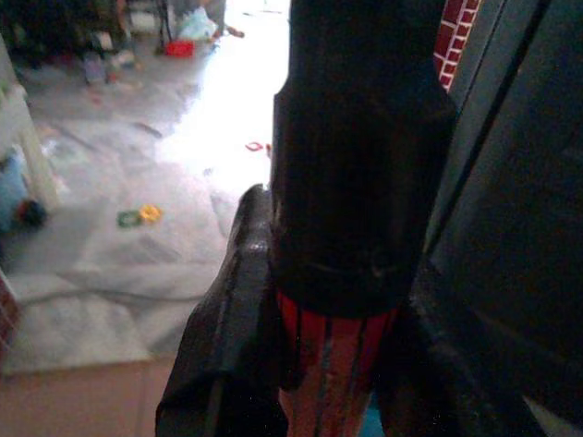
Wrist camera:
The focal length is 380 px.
How far away does the red handle near (332, 370) sit from the point where this was shot? No need to be exact. Tell me briefly. Relative to the camera, the red handle near (332, 370) sits at a depth of 0.07 metres.
How far away does the surface at (458, 162) sit from the point where this was shot? No need to be exact. Tell me briefly. Relative to the camera, the surface at (458, 162) sits at a depth of 0.70 metres.
How far away does the surface at (15, 139) sit from the point where this was shot? No need to be exact. Tell me briefly. Relative to the camera, the surface at (15, 139) sits at a depth of 1.00 metres.
How far away does the surface at (134, 359) sit from the point where this was shot? No need to be exact. Tell me briefly. Relative to the camera, the surface at (134, 359) sits at a depth of 0.85 metres.
How far away does the surface at (164, 319) sit from the point where this was shot? No need to be exact. Tell me briefly. Relative to the camera, the surface at (164, 319) sits at a depth of 0.93 metres.
How far away does the surface at (134, 412) sit from the point where this was shot? No need to be exact. Tell me briefly. Relative to the camera, the surface at (134, 412) sits at a depth of 0.77 metres.
